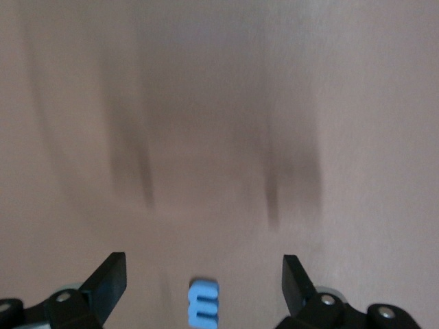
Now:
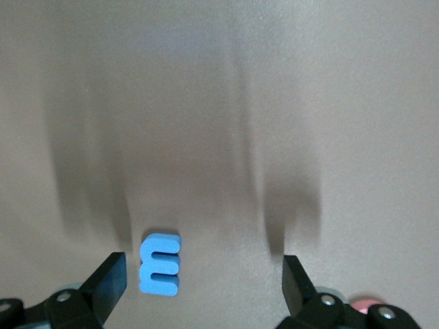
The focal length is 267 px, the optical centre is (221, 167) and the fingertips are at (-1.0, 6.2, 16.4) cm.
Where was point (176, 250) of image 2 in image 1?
[215, 295]
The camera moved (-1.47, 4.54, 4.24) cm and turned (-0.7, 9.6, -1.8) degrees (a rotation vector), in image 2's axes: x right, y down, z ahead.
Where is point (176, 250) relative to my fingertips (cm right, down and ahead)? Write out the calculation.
Same point in image 1: (215, 295)
Lens distortion: small
Without the rotation = (215, 295) rotated by (0.7, -9.6, 1.8) degrees = (166, 292)
Disparity in y = 292 - 250 = 42 px
Pixels from centre = 292 - 167 = 125 px
Depth = (focal length * move down - pixels from centre * move ahead) / disparity = (267 * 4.54 - 125 * 4.24) / 42 = (1212.18 - 530) / 42 = 682.18 / 42 = 16.2 cm
Right of the camera = (x - centre x) * depth / focal length = (176 - 221) * 16.2 / 267 = -2.7 cm
Down from the camera = (y - centre y) * depth / focal length = (250 - 167) * 16.2 / 267 = 5.0 cm
Offset = (right, down, depth) - fingertips = (-2.7, 5.0, 16.2) - (-1.0, 6.2, 16.4) = (-1.7, -1.2, -0.2) cm
Between the fingers? maybe
